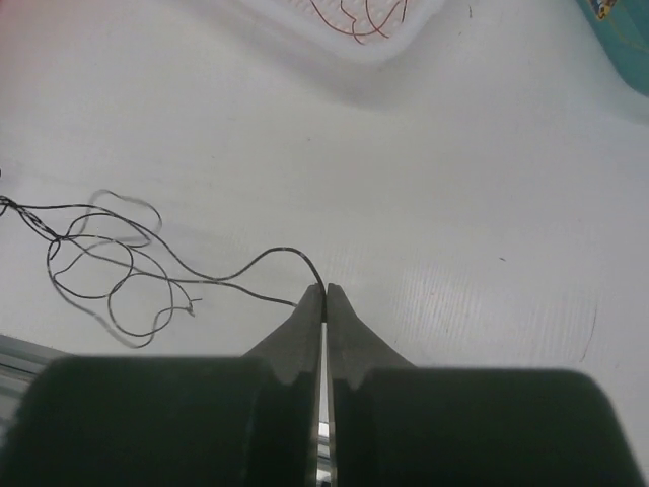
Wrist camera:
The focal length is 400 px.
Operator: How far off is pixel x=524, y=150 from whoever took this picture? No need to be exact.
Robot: 37 cm
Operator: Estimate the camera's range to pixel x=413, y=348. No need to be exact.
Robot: 36 cm
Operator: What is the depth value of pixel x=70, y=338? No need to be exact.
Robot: 40 cm
